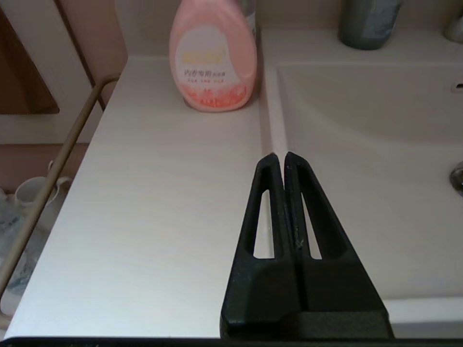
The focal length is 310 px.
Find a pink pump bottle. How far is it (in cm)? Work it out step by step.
Position in the image: (213, 56)
Edges: (170, 56), (256, 56)
Size in pixels = 256 - 170 = 86 px
True size ~ 11.3 cm
Distance = focal length * true size / size in pixels = 310 * 11.3 / 86 = 40.7 cm
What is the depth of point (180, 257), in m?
0.329
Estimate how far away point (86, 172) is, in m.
0.398
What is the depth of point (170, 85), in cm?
51.5
